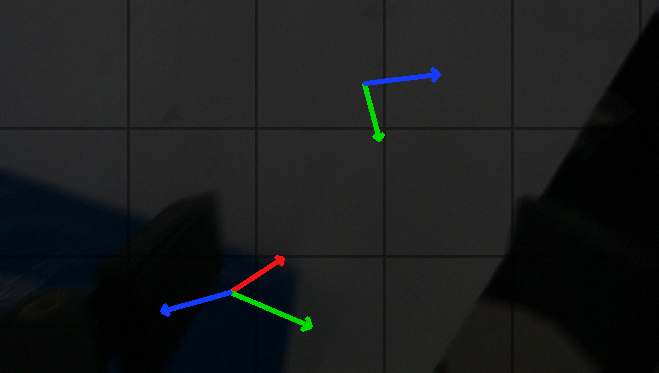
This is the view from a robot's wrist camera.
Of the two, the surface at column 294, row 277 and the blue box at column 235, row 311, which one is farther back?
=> the surface at column 294, row 277
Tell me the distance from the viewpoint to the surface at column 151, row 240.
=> approx. 2.7 inches
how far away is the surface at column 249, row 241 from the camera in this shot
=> approx. 9.9 inches
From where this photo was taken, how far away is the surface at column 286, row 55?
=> approx. 8.5 inches
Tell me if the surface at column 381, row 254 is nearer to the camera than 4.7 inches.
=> no
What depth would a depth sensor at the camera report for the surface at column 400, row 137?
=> approx. 9.4 inches
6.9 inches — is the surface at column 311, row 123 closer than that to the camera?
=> no
